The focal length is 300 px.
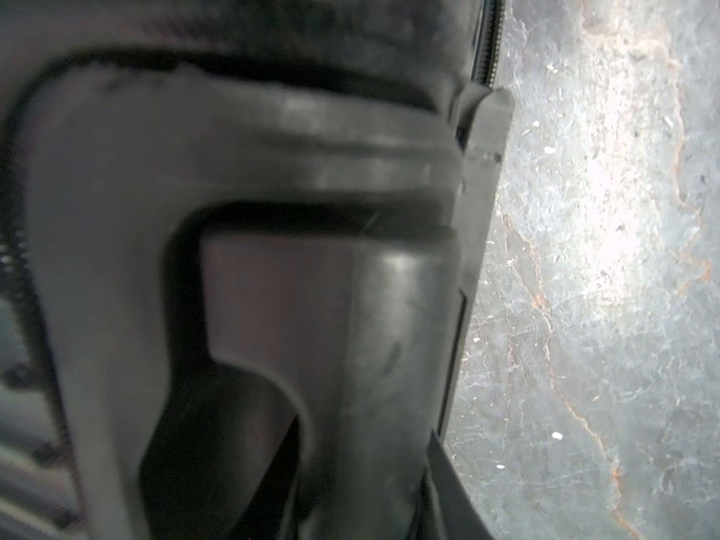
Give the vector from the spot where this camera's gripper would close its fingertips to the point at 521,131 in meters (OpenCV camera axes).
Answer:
(0.114, -0.140, 0.116)

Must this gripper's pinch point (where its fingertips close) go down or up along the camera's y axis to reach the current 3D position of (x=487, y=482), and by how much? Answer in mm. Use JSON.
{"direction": "down", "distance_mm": 143}

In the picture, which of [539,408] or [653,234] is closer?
[653,234]

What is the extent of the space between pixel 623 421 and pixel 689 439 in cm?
4.6

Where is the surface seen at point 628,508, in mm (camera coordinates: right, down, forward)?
(235, 196, 273)

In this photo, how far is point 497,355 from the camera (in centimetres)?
26.0

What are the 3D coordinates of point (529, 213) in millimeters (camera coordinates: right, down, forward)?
(125, -40, 225)

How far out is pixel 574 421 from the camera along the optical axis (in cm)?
26.2

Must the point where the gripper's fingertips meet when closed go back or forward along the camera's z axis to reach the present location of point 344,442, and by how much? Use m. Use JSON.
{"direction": "back", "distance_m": 0.045}

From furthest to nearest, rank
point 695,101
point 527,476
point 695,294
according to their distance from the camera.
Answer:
point 527,476, point 695,294, point 695,101

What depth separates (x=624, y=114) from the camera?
198mm

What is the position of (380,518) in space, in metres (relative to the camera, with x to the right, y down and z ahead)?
(0.004, 0.043, 0.056)

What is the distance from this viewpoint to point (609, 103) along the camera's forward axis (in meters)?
0.20

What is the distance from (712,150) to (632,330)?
0.397 feet

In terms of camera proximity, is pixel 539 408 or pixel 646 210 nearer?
pixel 646 210

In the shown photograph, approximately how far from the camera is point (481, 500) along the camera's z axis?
304 mm

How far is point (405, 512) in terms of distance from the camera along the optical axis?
0.06 metres

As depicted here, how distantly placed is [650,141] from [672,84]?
0.103ft

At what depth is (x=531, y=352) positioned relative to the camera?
0.831 feet

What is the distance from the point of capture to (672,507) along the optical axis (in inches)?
10.40

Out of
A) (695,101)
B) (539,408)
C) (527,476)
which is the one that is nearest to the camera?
(695,101)

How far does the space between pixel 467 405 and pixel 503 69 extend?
25.3cm

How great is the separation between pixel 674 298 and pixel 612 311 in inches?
1.50

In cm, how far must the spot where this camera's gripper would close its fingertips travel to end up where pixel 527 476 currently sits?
27.8

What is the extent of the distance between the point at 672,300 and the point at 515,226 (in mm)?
119

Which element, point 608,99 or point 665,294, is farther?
point 665,294

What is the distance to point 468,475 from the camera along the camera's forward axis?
30.0cm
